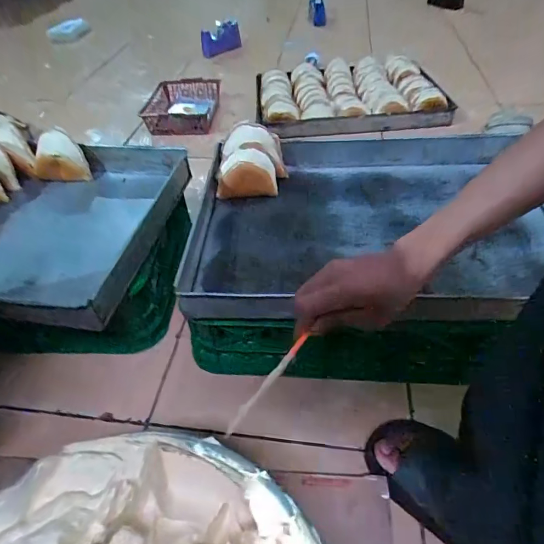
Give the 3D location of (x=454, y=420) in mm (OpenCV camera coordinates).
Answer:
(281, 229, 605)

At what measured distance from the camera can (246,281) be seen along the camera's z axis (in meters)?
0.610

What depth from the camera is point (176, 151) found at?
80.3 cm

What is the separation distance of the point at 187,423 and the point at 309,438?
0.190m

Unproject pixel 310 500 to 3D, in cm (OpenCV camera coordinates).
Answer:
(5.1, 30.0, 51.6)

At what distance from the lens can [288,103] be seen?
49.68 inches

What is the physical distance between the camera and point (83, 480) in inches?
14.38

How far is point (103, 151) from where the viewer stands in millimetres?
821

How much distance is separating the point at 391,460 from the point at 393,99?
1.103 m

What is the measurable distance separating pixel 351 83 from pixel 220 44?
86.6 cm

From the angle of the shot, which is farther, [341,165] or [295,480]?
[341,165]

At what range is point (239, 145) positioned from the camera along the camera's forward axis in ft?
2.484

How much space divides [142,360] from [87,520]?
39.4 centimetres

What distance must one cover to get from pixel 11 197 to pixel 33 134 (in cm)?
56.1

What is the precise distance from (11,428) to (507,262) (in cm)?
81.5

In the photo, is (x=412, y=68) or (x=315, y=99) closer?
(x=315, y=99)

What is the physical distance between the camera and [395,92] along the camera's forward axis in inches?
50.30

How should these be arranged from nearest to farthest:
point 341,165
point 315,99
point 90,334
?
point 90,334, point 341,165, point 315,99

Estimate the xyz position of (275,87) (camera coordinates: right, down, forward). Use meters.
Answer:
(0.010, -0.617, 1.316)

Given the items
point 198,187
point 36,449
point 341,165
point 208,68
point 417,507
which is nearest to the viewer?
point 417,507

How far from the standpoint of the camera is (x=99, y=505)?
341mm

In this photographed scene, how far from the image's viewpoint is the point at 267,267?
0.629m

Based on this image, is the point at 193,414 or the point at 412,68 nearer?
the point at 193,414
